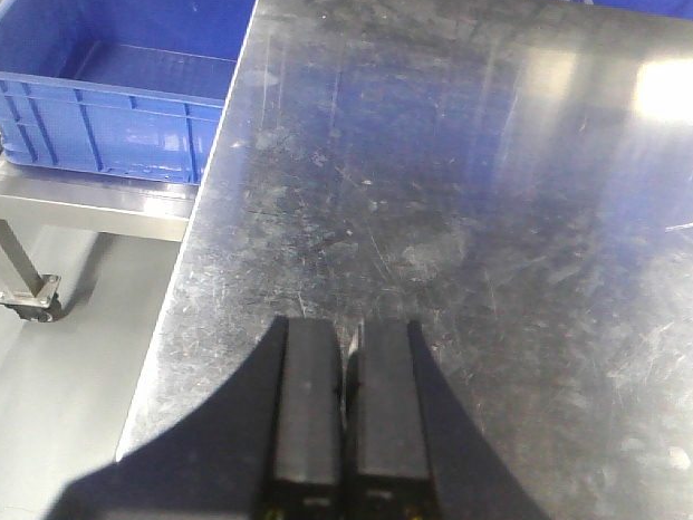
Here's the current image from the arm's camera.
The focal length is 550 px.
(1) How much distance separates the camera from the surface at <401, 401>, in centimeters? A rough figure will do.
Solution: ~9 cm.
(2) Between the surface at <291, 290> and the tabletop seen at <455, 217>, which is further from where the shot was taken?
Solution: The tabletop seen at <455, 217>.
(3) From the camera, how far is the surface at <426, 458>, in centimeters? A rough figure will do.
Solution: ~8 cm.
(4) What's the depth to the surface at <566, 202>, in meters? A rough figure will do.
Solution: ~0.34 m.
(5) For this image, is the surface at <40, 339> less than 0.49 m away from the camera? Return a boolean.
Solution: False
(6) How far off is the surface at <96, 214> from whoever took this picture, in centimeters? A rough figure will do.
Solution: ~79 cm.
